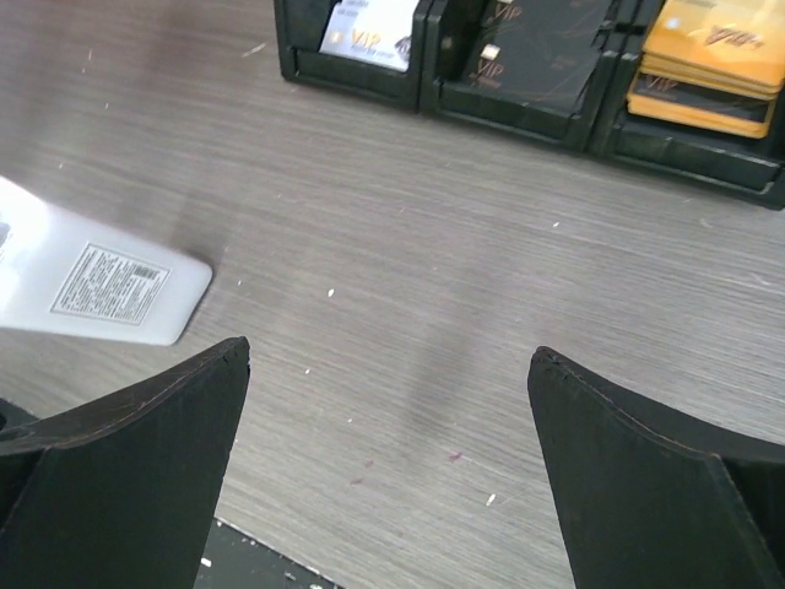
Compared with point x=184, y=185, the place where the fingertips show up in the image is lower.
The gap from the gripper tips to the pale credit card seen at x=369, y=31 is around 0.327 m.
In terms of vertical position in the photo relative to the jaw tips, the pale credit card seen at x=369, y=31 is further up.
